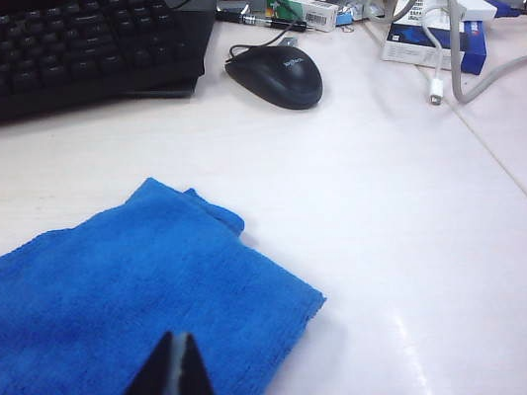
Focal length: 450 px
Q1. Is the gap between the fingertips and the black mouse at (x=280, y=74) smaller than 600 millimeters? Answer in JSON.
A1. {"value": true}

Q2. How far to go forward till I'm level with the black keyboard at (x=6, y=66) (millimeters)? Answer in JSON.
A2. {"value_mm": 308}

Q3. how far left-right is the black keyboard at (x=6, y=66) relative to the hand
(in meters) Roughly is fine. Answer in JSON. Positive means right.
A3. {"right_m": -0.18}

